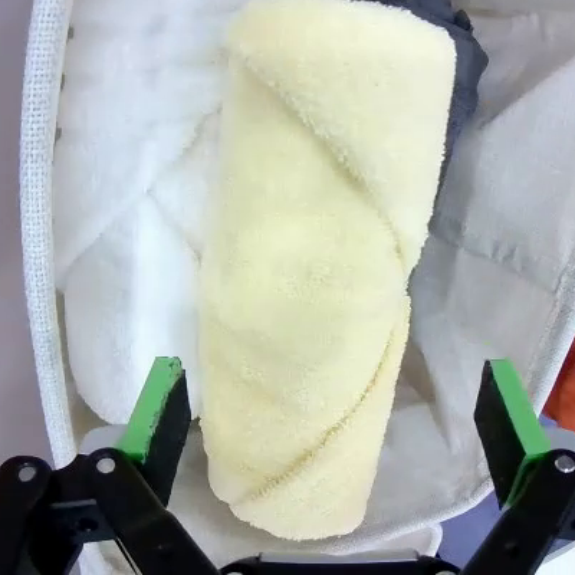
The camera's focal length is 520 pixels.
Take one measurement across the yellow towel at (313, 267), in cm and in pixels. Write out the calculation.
True size ≈ 6.6 cm
Edges: (205, 256), (406, 278)
Apparent size = sqrt((406 - 205)^2 + (278 - 256)^2) = 202 px
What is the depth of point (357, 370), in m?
0.17
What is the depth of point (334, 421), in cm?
17.9
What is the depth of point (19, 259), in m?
0.23
